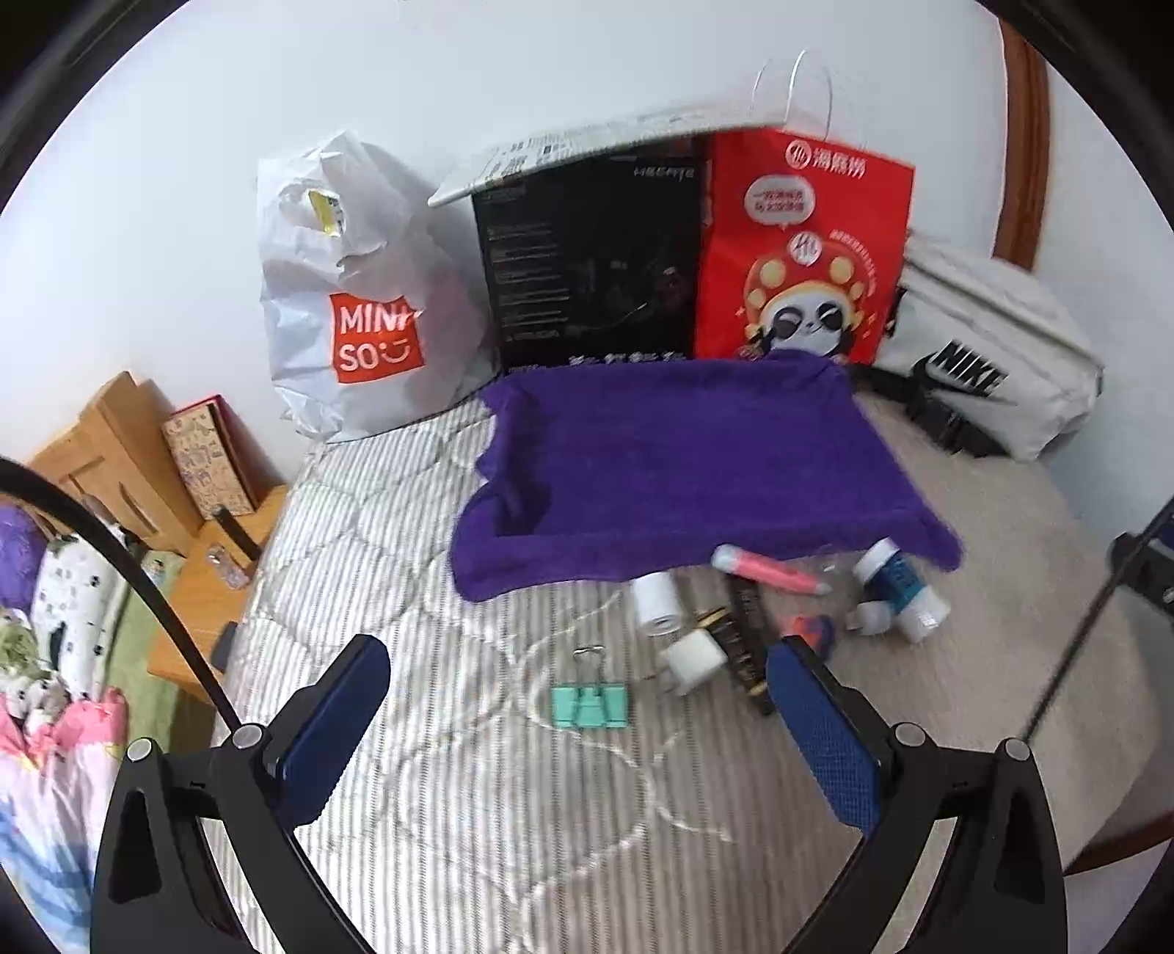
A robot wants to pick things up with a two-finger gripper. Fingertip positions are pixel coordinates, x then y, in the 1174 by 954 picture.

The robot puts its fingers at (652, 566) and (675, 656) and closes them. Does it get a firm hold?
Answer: No

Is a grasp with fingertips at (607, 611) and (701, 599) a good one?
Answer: Yes

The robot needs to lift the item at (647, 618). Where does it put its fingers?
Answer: [[615, 603], [701, 615]]

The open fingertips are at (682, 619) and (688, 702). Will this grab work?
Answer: No

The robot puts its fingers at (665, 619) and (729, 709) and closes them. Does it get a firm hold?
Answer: No

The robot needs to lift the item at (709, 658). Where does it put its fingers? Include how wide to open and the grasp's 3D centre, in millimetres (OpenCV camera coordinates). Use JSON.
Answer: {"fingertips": [[655, 688], [723, 644]], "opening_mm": 52, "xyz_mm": [67, 95, 256]}

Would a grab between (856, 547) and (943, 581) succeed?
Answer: No

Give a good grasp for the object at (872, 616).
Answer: [[853, 559], [922, 652]]

